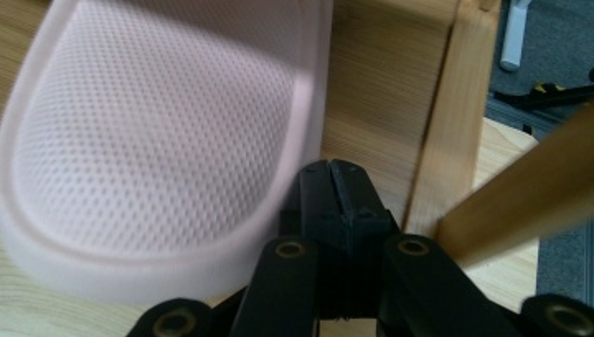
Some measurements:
pixel [512, 66] depth (from camera)	138.8 cm.
pixel [405, 116] depth (from camera)	14.2 cm.
pixel [157, 9] depth (from camera)	13.0 cm.
pixel [400, 273] depth (from camera)	6.3 cm.
pixel [446, 141] depth (from camera)	13.6 cm.
pixel [210, 253] depth (from camera)	8.5 cm.
